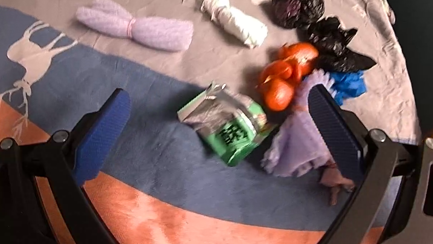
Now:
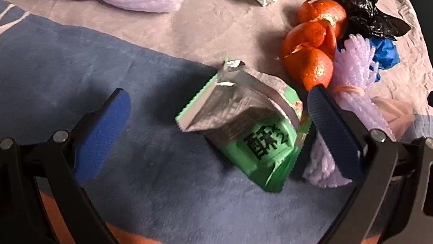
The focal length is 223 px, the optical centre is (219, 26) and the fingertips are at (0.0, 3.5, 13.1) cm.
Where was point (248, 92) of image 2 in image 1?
[223, 102]
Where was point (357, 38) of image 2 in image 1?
[317, 72]
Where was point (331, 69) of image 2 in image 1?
[289, 94]
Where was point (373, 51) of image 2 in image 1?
[331, 82]
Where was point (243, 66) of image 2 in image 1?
[225, 87]
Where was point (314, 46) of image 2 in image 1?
[282, 78]
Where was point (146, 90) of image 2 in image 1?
[161, 99]
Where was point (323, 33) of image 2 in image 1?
[287, 68]
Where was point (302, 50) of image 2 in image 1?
[270, 80]
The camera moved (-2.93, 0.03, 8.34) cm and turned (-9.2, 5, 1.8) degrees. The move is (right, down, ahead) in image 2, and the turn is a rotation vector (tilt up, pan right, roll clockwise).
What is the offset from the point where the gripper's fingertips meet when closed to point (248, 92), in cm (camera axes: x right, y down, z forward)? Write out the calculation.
Match in image 1: (223, 102)
Lens distortion: small
Without the rotation = (223, 102) rotated by (9.2, -5, -1.8) degrees = (205, 64)
Shift in x = 205 - 248 = -43 px
Pixels from centre = 205 - 219 = -14 px
Depth = (focal length · move right - pixels from centre · move ahead) / shift = (223 · (-2.93) - (-14) · 8.34) / (-43) = (-653.39 - (-116.76)) / (-43) = -536.63 / (-43) = 12.5 cm
Right of the camera = (x - centre x) · depth / focal length = (248 - 219) · 12.5 / 223 = 1.6 cm
Down from the camera = (y - centre y) · depth / focal length = (92 - 26) · 12.5 / 223 = 3.7 cm
From the fingertips = (right, down, depth) - fingertips = (1.6, 3.7, 12.5) - (0.0, 3.5, 13.1) = (1.6, 0.2, -0.6) cm
Between the fingers? yes
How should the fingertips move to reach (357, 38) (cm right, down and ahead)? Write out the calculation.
Match in image 1: (317, 72)
Lens distortion: too large to triangulate
Depth by eye ≈ 17.6 cm
Right of the camera ≈ 12.6 cm
Down from the camera ≈ 1.1 cm
From the fingertips = (right, down, depth) - fingertips = (12.6, 1.1, 17.6) - (0.0, 3.5, 13.1) = (12.6, -2.4, 4.5) cm
Between the fingers? no
